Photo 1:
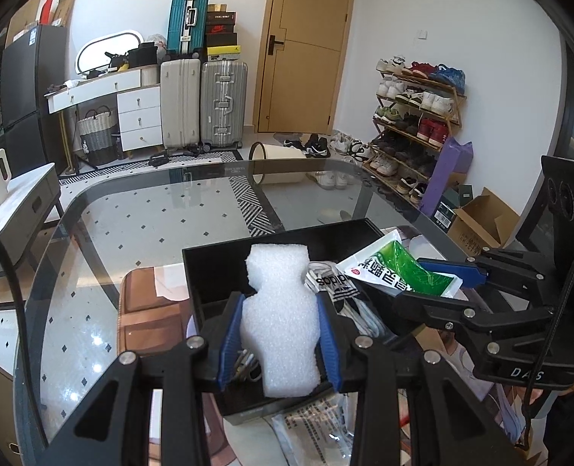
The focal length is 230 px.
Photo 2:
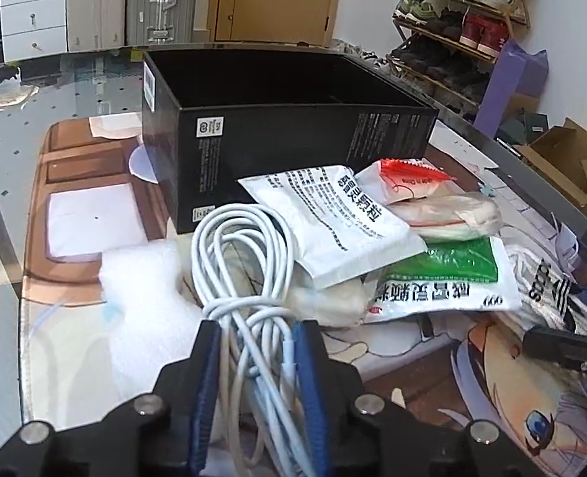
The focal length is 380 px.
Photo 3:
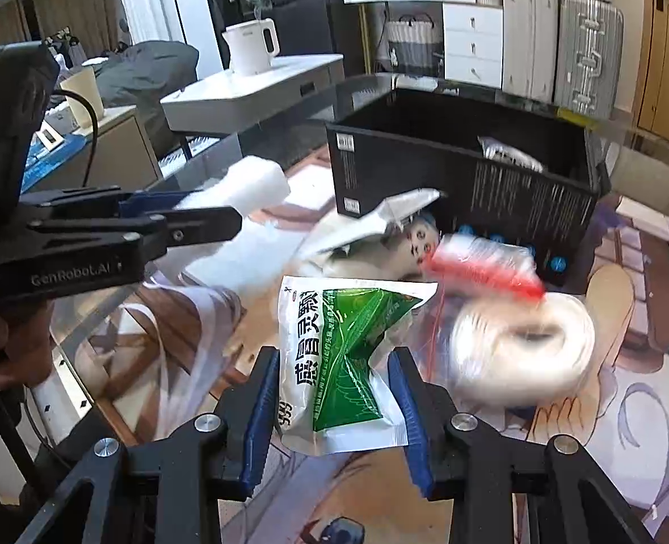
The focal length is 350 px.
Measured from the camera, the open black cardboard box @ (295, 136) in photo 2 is 0.196 meters away.
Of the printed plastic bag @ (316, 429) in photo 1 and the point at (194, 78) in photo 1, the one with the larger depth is the point at (194, 78) in photo 1.
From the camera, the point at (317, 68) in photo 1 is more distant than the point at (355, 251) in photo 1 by 1.725 meters.
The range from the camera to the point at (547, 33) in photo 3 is 1.179 meters.
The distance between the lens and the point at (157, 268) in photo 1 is 0.228 meters.
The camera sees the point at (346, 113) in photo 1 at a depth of 2.221 meters.
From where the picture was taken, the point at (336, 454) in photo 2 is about 0.066 meters away.
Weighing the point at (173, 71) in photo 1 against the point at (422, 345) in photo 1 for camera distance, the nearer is the point at (422, 345) in photo 1.
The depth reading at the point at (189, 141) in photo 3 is 1.301 meters.
